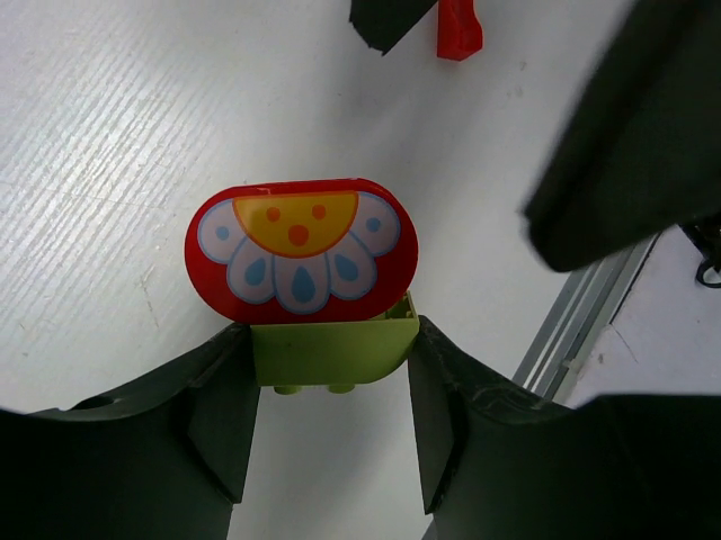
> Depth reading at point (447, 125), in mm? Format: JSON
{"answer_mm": 244}
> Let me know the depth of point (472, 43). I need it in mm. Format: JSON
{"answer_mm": 229}
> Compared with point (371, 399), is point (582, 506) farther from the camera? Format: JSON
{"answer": false}
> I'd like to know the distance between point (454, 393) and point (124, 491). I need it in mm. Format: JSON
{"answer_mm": 56}
